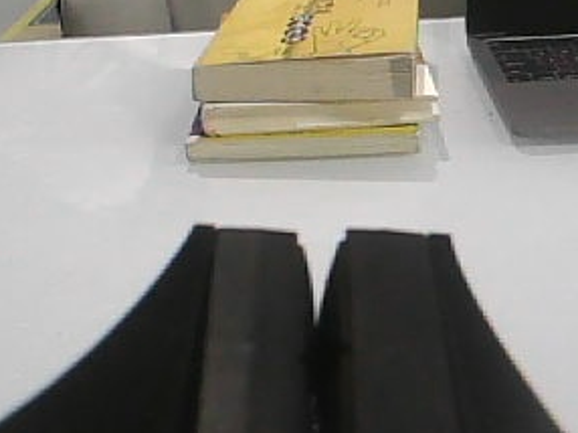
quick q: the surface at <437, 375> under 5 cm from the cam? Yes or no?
no
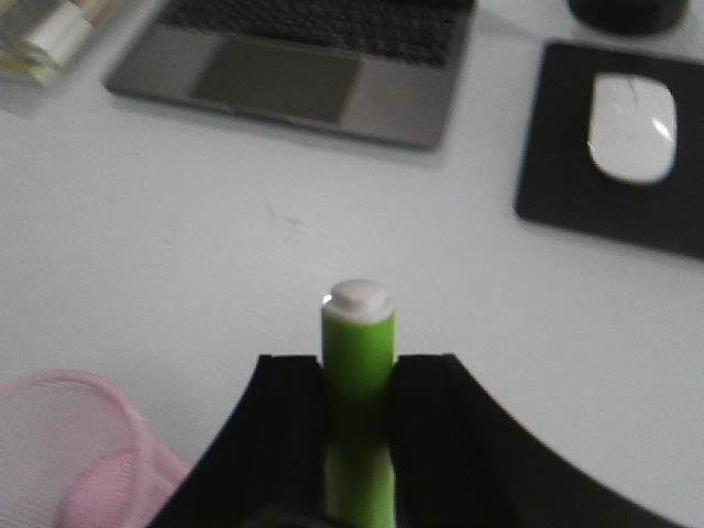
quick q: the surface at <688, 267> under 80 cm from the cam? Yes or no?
yes
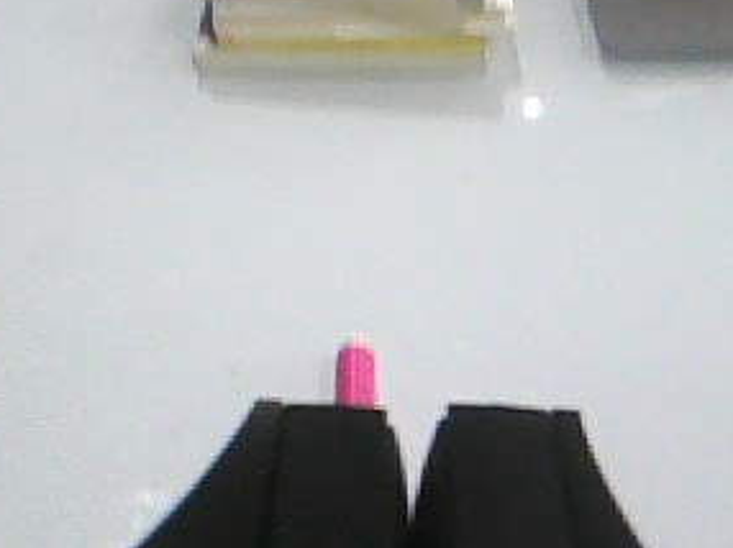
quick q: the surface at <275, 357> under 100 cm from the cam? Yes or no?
yes
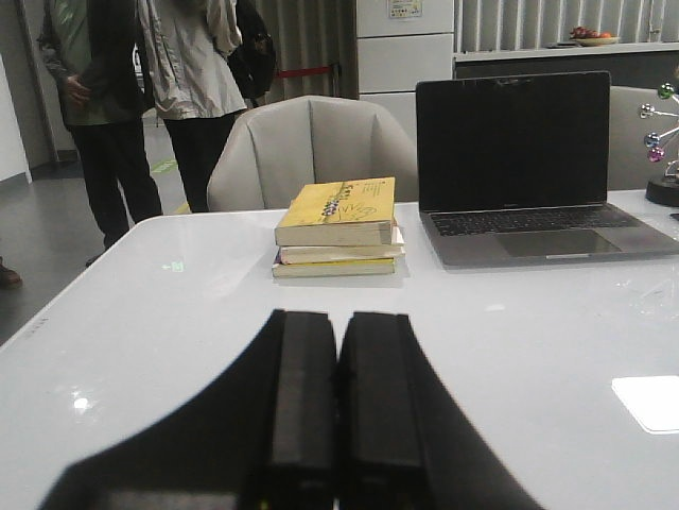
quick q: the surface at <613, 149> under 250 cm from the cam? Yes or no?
yes
